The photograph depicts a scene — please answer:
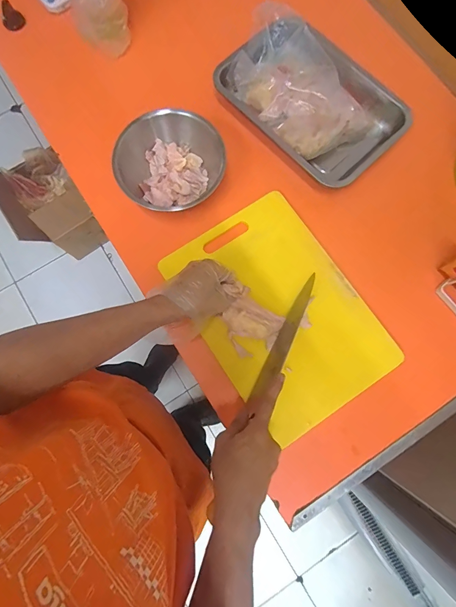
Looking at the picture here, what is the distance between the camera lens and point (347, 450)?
1.590 ft

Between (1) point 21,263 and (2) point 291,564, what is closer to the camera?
(2) point 291,564

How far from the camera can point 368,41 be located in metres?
0.71

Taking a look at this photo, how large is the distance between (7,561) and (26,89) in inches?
34.27

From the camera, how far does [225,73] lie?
22.39 inches

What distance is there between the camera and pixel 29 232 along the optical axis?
115.0 centimetres

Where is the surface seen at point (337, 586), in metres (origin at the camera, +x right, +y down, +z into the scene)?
(0.419, 1.091, 1.258)

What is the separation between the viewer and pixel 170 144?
0.54 m

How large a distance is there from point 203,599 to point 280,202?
0.53 metres

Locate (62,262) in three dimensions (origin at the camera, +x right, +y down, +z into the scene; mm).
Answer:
(-754, -189, 1437)

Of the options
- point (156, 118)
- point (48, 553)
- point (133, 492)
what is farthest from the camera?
point (156, 118)

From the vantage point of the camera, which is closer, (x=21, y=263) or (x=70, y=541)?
(x=70, y=541)

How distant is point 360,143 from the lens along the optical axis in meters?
0.60

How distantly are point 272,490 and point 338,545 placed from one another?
1057 millimetres

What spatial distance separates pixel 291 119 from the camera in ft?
1.83

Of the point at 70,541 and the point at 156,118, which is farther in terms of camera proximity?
the point at 156,118

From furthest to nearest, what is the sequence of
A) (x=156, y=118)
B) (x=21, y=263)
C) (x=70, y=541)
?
(x=21, y=263)
(x=156, y=118)
(x=70, y=541)

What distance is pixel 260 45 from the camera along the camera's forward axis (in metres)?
0.58

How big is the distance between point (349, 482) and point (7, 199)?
1325 millimetres

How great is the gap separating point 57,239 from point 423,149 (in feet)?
3.87

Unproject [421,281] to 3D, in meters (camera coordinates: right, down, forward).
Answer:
(0.363, -0.041, 0.610)

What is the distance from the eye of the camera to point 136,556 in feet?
0.89

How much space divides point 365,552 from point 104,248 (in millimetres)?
1621
